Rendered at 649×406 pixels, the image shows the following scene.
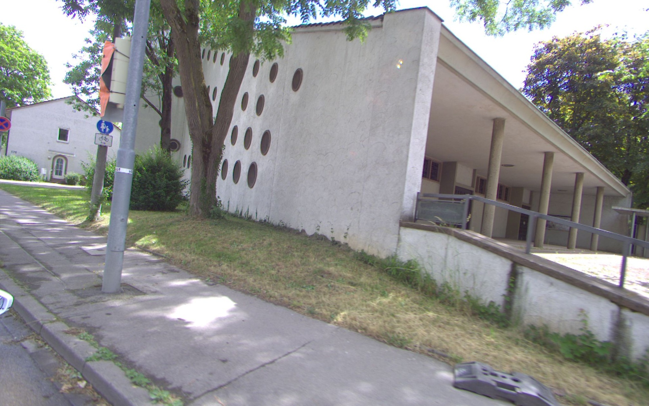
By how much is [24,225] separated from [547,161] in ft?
54.8

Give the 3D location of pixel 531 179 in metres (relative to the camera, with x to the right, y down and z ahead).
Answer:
(11.94, -1.80, 19.34)

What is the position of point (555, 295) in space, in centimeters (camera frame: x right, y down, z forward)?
(257, 90, 374)

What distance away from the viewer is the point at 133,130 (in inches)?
165

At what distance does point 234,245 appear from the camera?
669 centimetres

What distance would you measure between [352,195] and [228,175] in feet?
32.5

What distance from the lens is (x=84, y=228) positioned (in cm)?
902

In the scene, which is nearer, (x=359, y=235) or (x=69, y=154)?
(x=359, y=235)

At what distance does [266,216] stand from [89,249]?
5.42 meters

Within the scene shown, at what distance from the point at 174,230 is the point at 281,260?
3.37 m

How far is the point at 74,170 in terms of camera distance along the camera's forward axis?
34.2m

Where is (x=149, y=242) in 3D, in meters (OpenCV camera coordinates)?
(-3.82, 0.62, 7.22)

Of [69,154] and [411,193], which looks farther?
[69,154]

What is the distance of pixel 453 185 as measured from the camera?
16877 mm

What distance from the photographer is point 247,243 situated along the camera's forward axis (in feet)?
22.7

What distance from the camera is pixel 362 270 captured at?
18.7 ft

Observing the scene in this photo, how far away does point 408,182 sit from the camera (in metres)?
5.81

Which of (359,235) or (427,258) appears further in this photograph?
(359,235)

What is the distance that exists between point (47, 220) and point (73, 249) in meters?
4.75

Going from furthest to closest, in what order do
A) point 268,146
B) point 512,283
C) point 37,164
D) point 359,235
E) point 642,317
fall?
point 37,164
point 268,146
point 359,235
point 512,283
point 642,317

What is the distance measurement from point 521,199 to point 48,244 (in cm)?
2511

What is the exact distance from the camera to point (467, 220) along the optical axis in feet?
16.8

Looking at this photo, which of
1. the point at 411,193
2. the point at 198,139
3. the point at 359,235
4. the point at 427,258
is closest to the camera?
the point at 427,258
